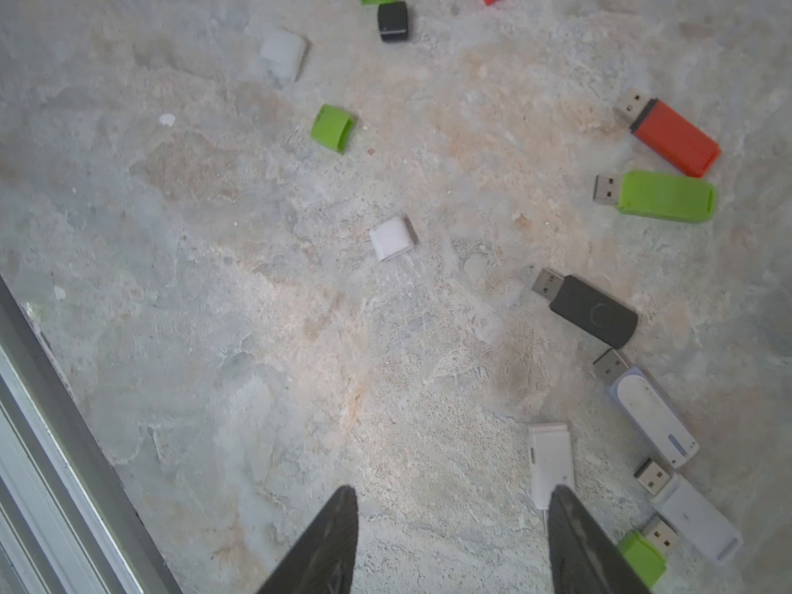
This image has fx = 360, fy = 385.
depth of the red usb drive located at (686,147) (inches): 7.0
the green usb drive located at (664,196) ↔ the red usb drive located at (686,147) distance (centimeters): 2.5
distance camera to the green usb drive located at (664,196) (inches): 7.0
